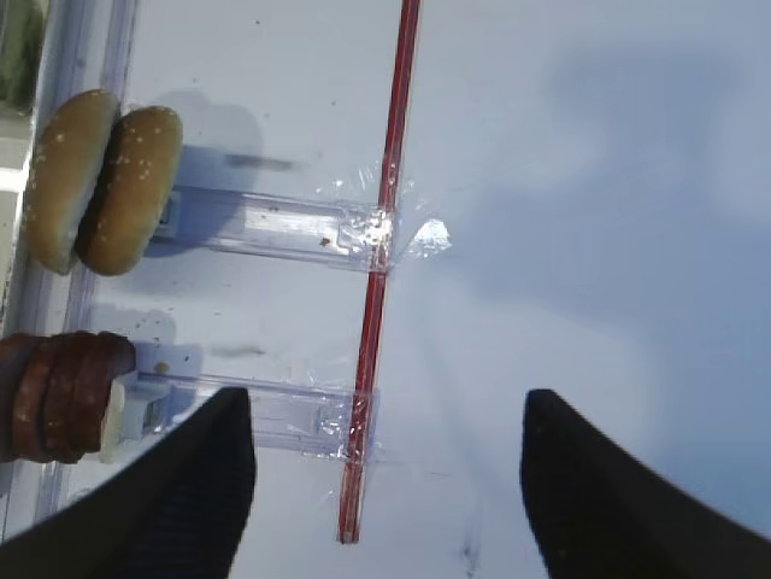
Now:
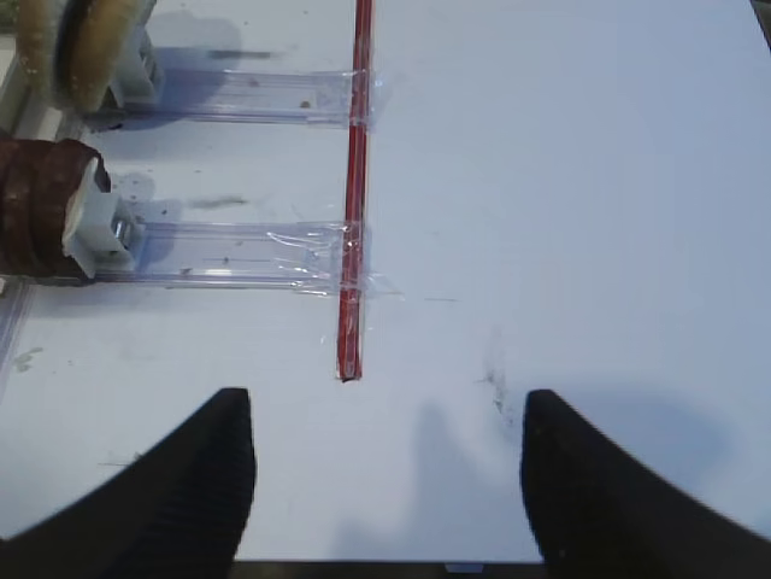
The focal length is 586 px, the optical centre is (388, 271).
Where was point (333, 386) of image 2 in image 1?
[332, 547]
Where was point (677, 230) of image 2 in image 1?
[666, 422]
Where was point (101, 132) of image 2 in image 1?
hidden
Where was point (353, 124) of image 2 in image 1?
[373, 268]
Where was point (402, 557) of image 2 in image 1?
out of view
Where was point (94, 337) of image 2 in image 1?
hidden
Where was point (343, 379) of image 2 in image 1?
[342, 542]
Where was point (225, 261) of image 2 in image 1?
hidden
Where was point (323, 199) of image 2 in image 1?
[337, 357]
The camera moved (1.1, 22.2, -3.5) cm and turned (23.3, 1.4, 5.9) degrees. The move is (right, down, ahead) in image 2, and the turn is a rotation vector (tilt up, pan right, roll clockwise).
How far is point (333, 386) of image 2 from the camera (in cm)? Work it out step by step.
In image 1: (332, 547)
Lens distortion: small
Without the rotation = (332, 547) rotated by (-23.3, -1.4, -5.9) degrees = (349, 943)
Shift in y = 943 − 386 = 557 px
Pixels from centre = 943 − 271 = 672 px
Depth = (focal length × move down − pixels from centre × move ahead) ÷ shift = (586 × 22.2 − 672 × (-3.5)) ÷ 557 = (13009.2 − (-2352)) ÷ 557 = 15361.2 ÷ 557 = 27.6 cm
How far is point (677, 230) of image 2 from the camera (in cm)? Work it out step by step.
In image 1: (666, 422)
Lens distortion: small
Without the rotation = (666, 422) rotated by (-23.3, -1.4, -5.9) degrees = (735, 681)
Shift in y = 681 − 230 = 451 px
Pixels from centre = 681 − 271 = 410 px
Depth = (focal length × move down − pixels from centre × move ahead) ÷ shift = (586 × 22.2 − 410 × (-3.5)) ÷ 451 = (13009.2 − (-1435)) ÷ 451 = 14444.2 ÷ 451 = 32.0 cm
